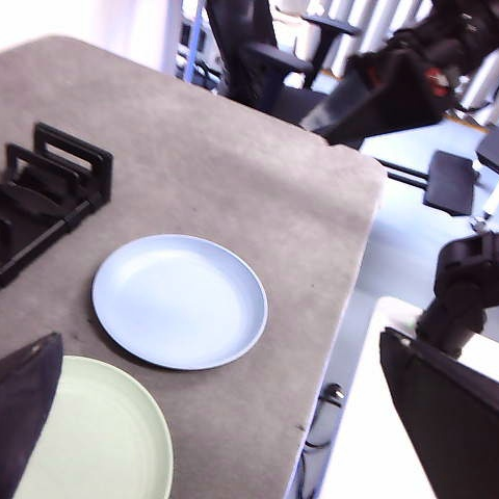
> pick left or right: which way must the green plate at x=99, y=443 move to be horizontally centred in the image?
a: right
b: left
a
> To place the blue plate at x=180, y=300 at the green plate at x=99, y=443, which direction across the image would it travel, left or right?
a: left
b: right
a
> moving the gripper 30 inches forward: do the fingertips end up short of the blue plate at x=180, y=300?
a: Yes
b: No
b
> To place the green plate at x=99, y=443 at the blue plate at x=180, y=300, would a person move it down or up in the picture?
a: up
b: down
a
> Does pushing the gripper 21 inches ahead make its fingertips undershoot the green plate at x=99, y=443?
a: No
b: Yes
a
